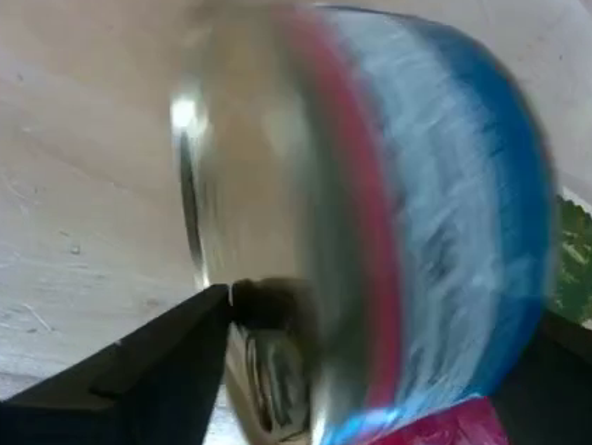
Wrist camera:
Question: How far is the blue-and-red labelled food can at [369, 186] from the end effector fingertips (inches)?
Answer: roughly 2.1 in

